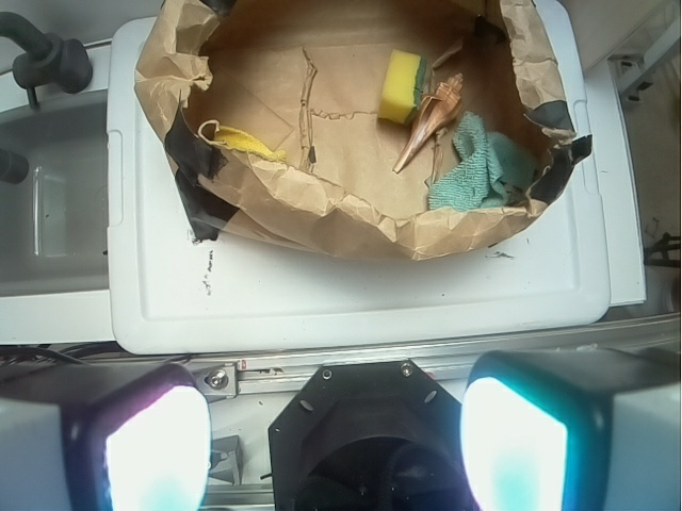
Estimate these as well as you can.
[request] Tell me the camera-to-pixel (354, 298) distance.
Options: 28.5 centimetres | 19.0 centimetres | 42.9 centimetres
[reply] 28.5 centimetres
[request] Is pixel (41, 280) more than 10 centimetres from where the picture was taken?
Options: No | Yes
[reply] Yes
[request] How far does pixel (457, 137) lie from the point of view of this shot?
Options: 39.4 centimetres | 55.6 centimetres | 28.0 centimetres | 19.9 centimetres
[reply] 28.0 centimetres
